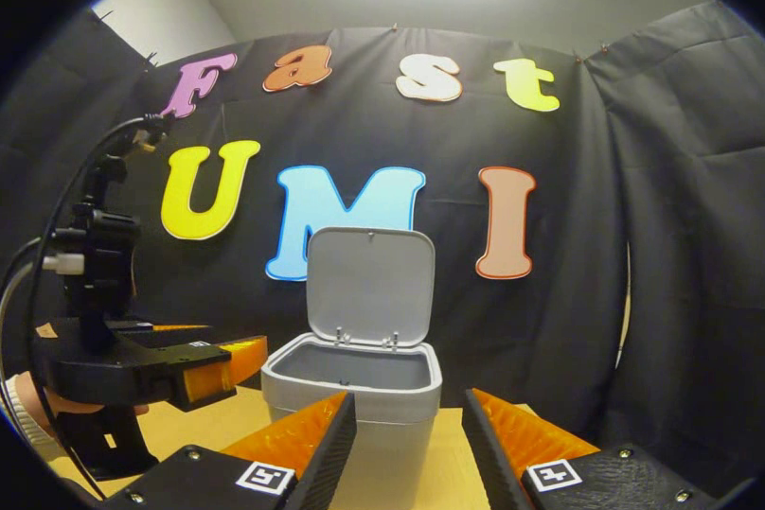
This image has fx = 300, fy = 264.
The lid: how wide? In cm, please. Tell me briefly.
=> The lid is roughly 19.4 centimeters across.
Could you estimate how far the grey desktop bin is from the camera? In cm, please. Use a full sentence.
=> The camera is separated from the grey desktop bin by 46.0 centimeters.
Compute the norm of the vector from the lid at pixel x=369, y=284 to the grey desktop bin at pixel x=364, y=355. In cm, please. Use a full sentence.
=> The lid at pixel x=369, y=284 and the grey desktop bin at pixel x=364, y=355 are 13.2 centimeters apart.
